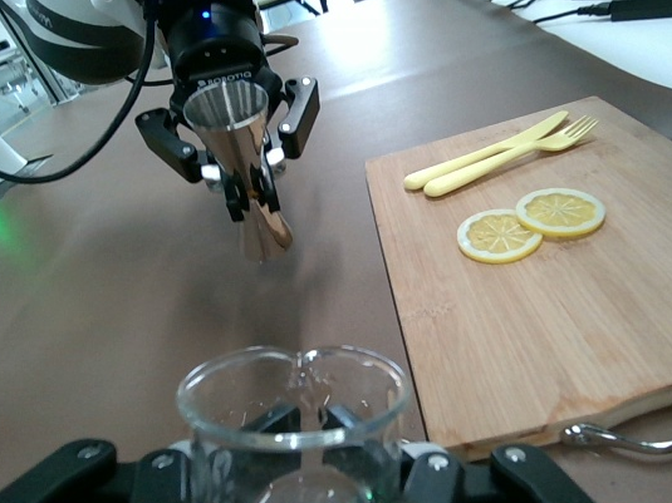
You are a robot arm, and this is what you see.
[request] Compared with the jigger @ (243,147), is the cup @ (292,407) farther from the camera? Reply YES or NO.
[reply] NO.
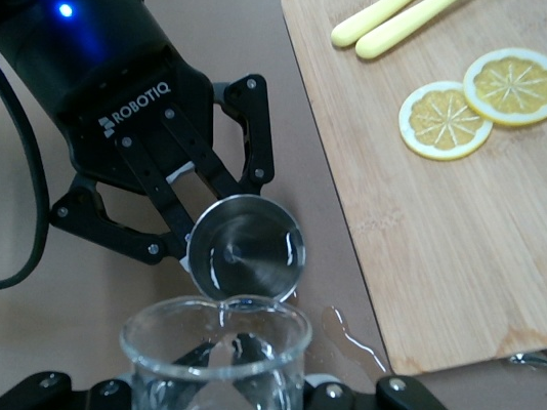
[request] Compared with the surface at (255,62), is the jigger @ (245,250) farther from the camera? Reply YES or NO.
[reply] NO.
